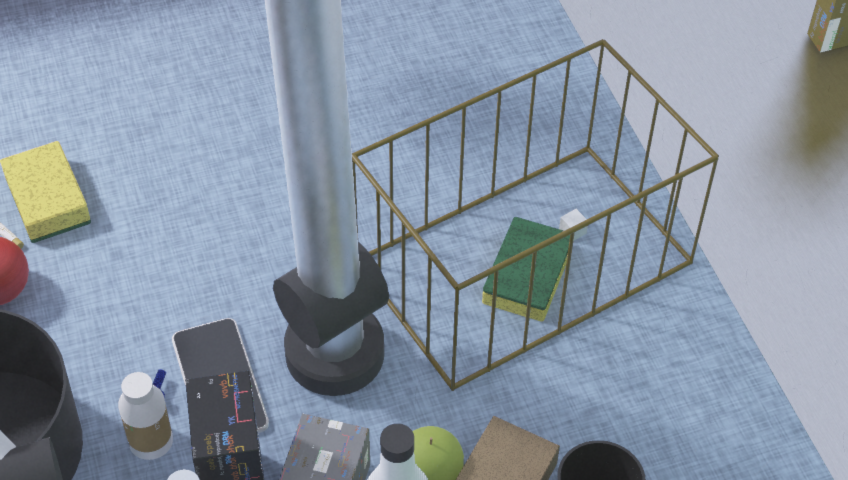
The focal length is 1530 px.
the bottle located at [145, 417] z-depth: 5.0 feet
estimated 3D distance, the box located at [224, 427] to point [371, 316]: 0.9 feet
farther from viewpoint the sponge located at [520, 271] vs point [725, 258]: point [725, 258]
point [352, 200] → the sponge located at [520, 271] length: 1.0 feet
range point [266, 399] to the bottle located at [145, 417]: 0.5 feet
